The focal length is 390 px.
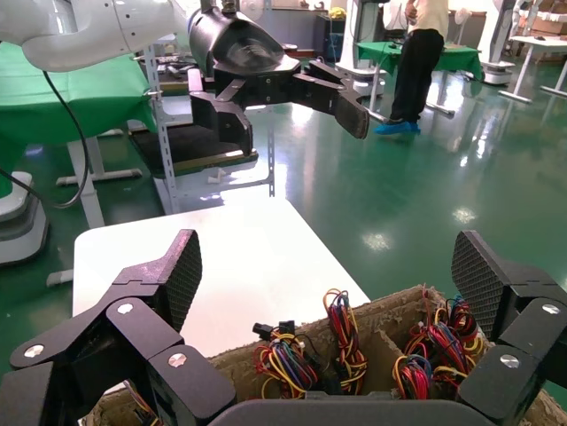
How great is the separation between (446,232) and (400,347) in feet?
5.778

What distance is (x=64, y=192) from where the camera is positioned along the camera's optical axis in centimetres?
228.9

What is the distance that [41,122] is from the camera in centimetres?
131.8

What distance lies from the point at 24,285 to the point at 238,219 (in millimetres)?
1251

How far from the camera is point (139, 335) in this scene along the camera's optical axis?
0.289 ft

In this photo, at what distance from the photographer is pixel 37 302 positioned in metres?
1.588

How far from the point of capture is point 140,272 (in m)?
0.118

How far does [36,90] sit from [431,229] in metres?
1.866

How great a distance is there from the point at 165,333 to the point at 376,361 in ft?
1.239

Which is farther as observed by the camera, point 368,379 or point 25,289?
point 25,289

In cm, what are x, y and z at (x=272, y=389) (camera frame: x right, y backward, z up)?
(-1.1, -40.1, -18.4)

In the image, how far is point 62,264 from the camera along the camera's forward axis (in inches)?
70.37

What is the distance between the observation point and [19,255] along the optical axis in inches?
68.83

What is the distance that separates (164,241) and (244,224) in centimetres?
18.8

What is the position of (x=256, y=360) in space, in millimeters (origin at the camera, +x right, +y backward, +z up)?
(-27, -387, -148)

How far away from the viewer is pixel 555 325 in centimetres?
8.5

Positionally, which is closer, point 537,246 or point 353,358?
point 353,358

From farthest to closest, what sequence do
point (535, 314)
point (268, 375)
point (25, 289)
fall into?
1. point (25, 289)
2. point (268, 375)
3. point (535, 314)

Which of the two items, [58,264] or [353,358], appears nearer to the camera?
[353,358]

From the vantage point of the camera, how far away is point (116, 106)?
139.5cm

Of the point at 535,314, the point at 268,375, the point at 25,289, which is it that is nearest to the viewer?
the point at 535,314

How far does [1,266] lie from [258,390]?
1842mm

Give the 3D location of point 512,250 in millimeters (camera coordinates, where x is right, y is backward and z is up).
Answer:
(1176, -1921, -193)
